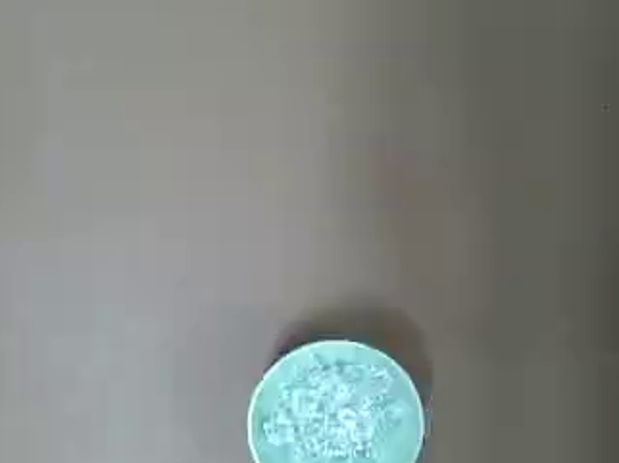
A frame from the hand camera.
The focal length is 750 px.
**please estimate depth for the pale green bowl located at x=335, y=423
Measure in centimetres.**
Around 59.4 centimetres.

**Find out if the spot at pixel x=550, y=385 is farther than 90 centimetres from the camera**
No.

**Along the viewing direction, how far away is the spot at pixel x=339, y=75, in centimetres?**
Around 60.4 centimetres.

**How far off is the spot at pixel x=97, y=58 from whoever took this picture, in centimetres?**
Around 59.5 centimetres.

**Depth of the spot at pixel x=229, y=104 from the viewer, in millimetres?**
Around 601 millimetres.

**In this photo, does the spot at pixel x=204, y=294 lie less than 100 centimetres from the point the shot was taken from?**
Yes.

